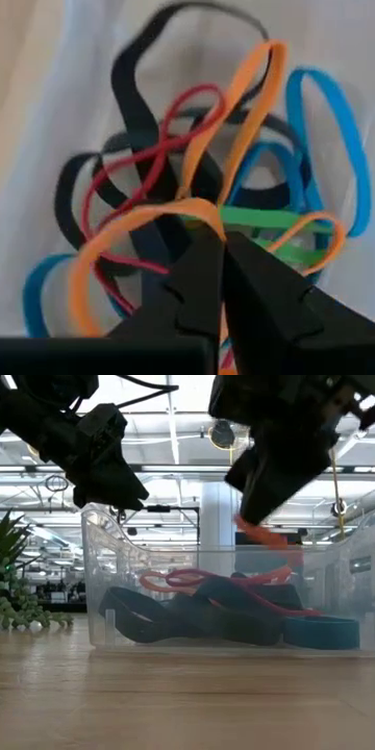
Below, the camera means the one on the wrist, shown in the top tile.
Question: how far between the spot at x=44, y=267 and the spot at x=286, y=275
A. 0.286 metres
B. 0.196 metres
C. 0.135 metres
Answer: C

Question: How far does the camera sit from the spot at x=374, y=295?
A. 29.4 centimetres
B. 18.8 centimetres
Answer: B

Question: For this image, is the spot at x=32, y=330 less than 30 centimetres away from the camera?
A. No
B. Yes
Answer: B

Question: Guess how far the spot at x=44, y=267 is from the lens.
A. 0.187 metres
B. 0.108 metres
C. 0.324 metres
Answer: A

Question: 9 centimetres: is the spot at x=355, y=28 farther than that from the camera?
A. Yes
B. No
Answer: A

